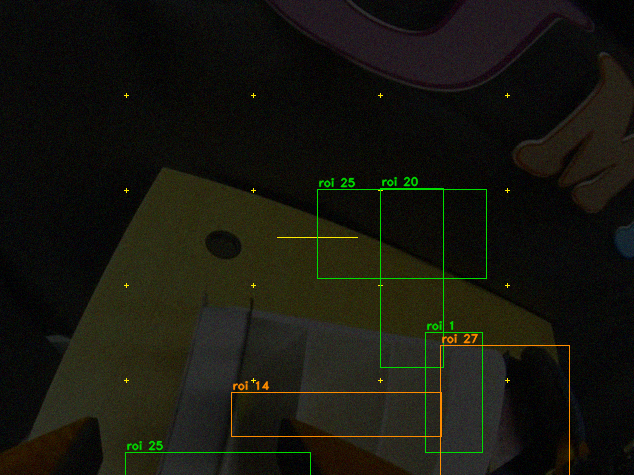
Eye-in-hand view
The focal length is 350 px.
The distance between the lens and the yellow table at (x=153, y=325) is 0.375 meters.
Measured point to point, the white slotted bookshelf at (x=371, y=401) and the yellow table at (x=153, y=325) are 0.273 meters apart.
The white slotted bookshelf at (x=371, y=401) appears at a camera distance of 0.287 meters.
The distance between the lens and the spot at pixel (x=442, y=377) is 0.325 meters.
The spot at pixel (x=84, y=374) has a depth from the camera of 0.288 meters.
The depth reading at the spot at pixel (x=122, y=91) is 0.367 meters.
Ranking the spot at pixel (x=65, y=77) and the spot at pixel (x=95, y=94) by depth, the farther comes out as the spot at pixel (x=95, y=94).
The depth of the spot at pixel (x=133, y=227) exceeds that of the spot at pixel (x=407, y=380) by 0.090 meters.
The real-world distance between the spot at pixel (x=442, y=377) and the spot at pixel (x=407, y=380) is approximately 0.056 meters.
